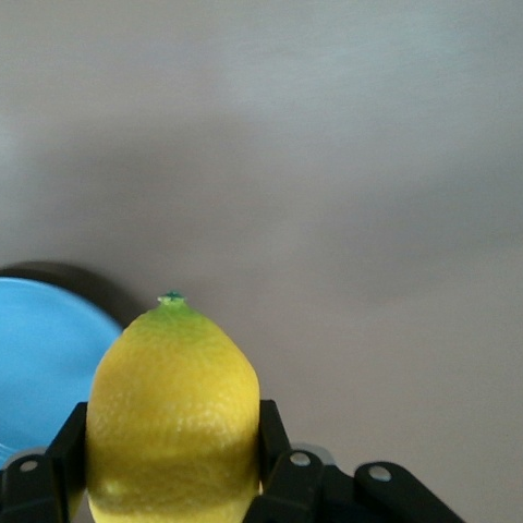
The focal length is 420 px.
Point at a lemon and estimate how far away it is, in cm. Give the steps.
Position in the image: (173, 405)
Edge pixels: (88, 408), (258, 408)
Size in the image = 258 - 88 = 170 px
Actual size ≈ 5.6 cm
Distance = focal length · actual size / size in the image = 420 · 5.6 / 170 = 13.8 cm
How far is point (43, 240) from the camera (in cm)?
31.7
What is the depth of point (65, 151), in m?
0.295
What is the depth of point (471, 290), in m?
0.311
